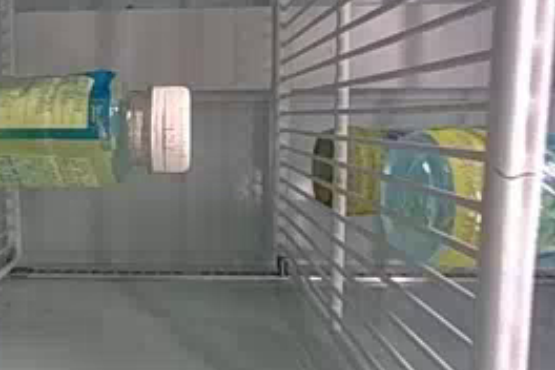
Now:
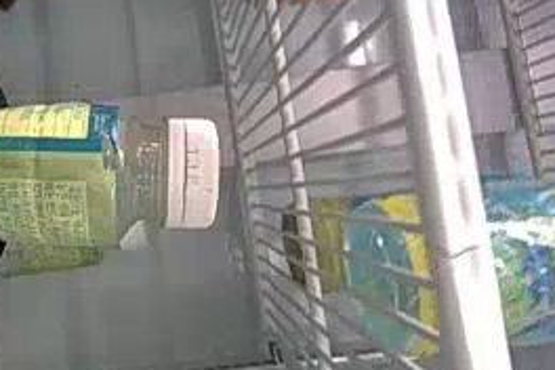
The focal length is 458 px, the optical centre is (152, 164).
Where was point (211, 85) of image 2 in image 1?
[258, 5]
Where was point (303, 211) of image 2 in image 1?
[342, 136]
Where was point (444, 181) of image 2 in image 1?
[518, 112]
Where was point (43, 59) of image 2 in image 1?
out of view
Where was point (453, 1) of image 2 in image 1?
out of view
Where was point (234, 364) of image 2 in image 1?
[242, 272]
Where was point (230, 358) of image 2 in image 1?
[238, 266]
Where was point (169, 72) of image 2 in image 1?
out of view
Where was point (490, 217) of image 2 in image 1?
hidden
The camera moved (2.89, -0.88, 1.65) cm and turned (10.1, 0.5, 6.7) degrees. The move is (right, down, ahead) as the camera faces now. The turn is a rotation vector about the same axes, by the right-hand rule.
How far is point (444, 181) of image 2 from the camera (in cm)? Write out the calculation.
In image 1: (518, 112)
Lens distortion: small
Without the rotation = (518, 112) rotated by (-10.1, -0.5, -6.7) degrees = (503, 152)
Shift in x = 503 - 444 = 59 px
Pixels from centre = 503 - 152 = 351 px
Depth = (focal length × move right - pixels from centre × move ahead) / shift = (458 × 2.89 - 351 × 1.65) / 59 = (1323.62 - 579.15) / 59 = 744.47 / 59 = 12.6 cm
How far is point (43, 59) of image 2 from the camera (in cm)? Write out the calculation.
In image 1: out of view, so can't triangulate
Depth by eye ≈ 48.9 cm
